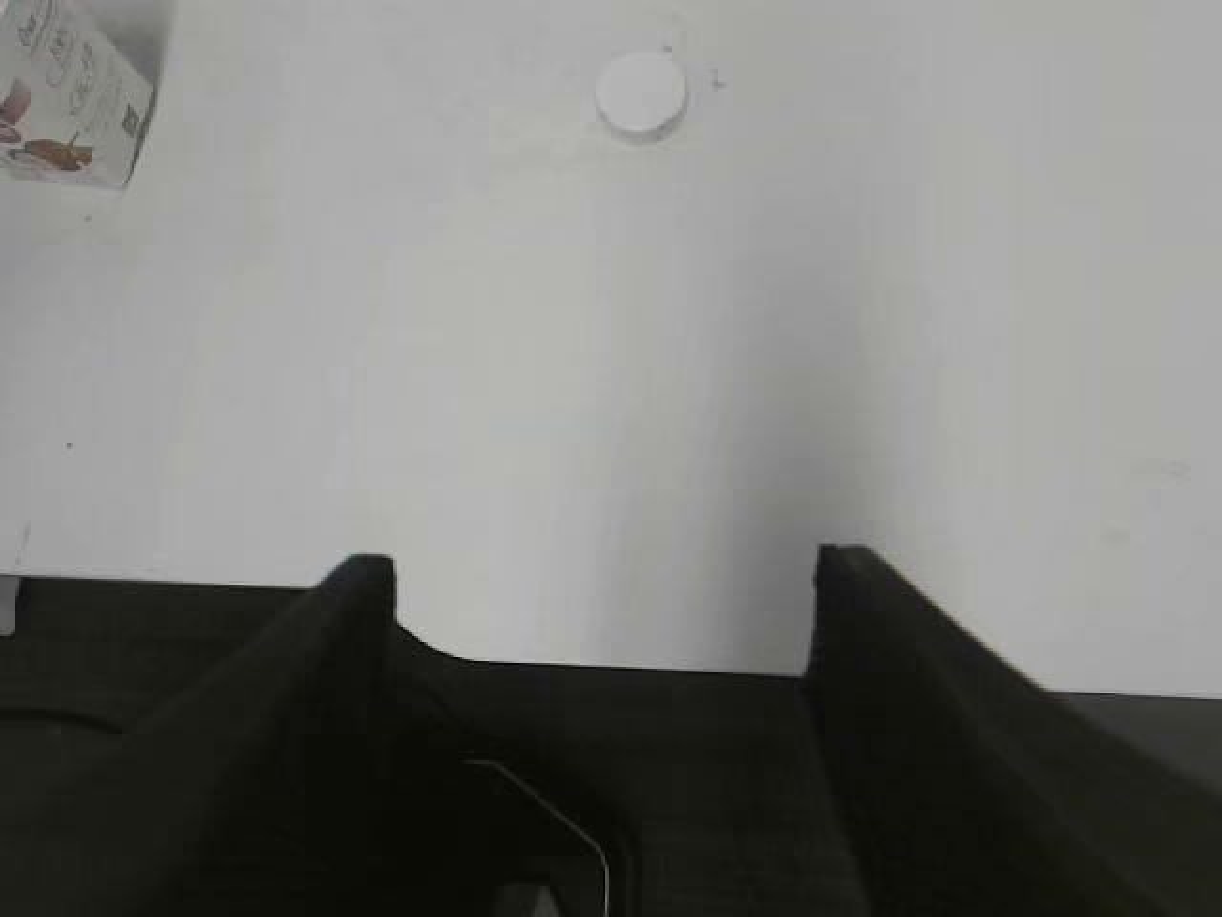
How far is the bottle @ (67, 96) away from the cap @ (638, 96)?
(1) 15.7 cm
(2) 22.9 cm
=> 2
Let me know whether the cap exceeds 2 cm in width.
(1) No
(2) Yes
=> 2
